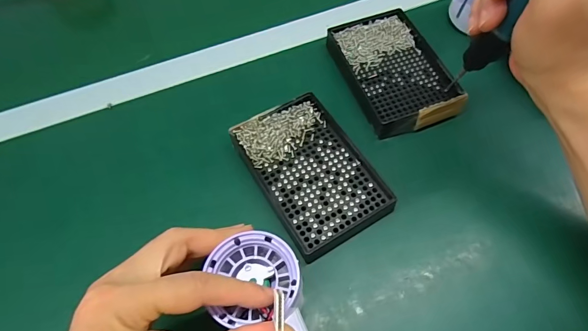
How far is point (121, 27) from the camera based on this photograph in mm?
1215

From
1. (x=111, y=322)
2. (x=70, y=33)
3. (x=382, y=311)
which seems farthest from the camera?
(x=70, y=33)

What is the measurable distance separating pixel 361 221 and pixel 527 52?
0.537 feet

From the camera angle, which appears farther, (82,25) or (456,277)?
(82,25)

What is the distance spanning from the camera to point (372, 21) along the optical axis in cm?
40.1

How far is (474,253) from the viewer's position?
28.8cm

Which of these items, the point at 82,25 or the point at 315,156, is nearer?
the point at 315,156

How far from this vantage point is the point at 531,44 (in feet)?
0.717

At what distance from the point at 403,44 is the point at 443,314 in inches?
10.50

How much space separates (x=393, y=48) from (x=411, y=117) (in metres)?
0.094

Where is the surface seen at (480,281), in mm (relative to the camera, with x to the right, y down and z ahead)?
(148, 92, 280)

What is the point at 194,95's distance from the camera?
18.70 inches

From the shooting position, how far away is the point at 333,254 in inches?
11.43

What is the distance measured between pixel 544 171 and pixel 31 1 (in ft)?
4.280

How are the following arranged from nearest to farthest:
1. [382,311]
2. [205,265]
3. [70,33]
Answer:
[205,265] → [382,311] → [70,33]

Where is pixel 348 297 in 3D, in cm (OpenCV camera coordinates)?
(4.2, 10.2, 27.5)

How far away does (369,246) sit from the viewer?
0.955 feet

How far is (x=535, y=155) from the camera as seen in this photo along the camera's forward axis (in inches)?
12.57

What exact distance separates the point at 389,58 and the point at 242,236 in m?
0.245

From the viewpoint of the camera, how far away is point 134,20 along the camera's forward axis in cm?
122.2

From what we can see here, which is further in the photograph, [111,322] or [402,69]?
[402,69]

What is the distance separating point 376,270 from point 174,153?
0.315m

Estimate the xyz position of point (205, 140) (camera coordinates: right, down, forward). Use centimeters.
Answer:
(-11.8, -3.3, 50.1)
